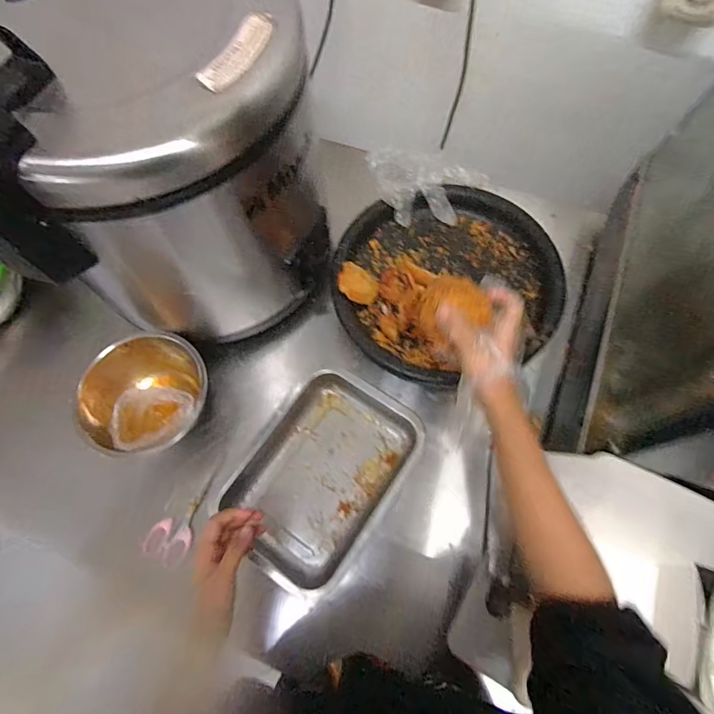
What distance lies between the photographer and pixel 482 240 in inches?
26.34

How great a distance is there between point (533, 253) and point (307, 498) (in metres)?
0.49

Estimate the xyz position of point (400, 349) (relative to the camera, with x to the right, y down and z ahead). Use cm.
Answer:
(6.3, -1.1, 60.3)

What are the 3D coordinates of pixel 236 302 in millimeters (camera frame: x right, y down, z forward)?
(-173, -79, 610)

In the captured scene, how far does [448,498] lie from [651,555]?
22.44 inches

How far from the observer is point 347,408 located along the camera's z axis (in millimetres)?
611

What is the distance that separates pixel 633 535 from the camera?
20.71 inches

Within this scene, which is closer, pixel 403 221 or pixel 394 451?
pixel 394 451

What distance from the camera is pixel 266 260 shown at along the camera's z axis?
57.3cm

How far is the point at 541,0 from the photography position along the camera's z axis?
0.63 metres

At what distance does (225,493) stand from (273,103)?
44.2cm

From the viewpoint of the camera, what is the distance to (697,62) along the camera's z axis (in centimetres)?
58.7

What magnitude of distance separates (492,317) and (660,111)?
1.599 ft

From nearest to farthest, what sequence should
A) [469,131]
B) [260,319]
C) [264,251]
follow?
[264,251]
[260,319]
[469,131]

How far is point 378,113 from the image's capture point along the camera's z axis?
0.90m

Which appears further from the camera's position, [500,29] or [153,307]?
[500,29]

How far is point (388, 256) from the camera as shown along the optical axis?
0.67m

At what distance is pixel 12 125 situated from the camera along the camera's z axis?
344 millimetres

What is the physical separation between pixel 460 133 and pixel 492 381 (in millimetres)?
594

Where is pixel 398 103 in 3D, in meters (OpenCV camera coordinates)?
(0.085, -0.524, 0.876)

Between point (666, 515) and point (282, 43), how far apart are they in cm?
64.9

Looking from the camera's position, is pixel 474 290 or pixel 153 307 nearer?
pixel 474 290

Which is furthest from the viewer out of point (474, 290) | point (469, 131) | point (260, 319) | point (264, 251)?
point (469, 131)
